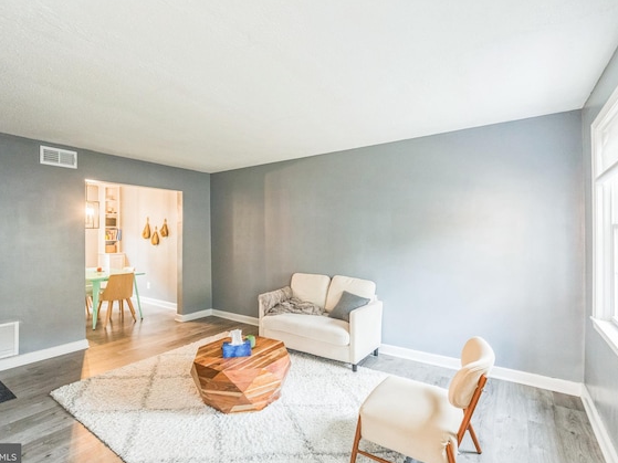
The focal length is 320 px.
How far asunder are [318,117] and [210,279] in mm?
3742

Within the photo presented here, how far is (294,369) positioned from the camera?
3310 mm

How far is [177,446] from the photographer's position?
6.84 ft

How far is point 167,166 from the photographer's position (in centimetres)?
501

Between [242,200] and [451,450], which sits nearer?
[451,450]

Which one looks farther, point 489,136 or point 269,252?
point 269,252

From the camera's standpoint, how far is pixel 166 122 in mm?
3073

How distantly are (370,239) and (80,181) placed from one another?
3764 millimetres

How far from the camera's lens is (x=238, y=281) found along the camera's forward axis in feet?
17.4

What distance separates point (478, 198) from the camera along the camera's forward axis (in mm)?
3350

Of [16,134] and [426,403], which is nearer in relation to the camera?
[426,403]

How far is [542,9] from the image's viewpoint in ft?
5.28

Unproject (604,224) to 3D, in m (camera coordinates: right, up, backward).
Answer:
(2.19, 0.05, -2.45)

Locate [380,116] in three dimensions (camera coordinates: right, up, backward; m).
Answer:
(0.67, 1.08, -3.03)

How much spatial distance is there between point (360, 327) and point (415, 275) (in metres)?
0.91

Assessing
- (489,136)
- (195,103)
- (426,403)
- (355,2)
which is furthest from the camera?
(489,136)

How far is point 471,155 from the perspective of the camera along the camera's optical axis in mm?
3383

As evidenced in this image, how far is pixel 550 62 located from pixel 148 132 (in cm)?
351

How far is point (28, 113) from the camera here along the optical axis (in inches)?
110

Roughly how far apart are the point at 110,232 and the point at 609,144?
782 cm

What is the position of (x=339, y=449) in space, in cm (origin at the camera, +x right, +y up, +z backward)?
(20, -144, -210)

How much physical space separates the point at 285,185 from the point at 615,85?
354cm

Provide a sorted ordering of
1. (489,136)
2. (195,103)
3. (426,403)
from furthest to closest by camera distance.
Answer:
(489,136) > (195,103) > (426,403)
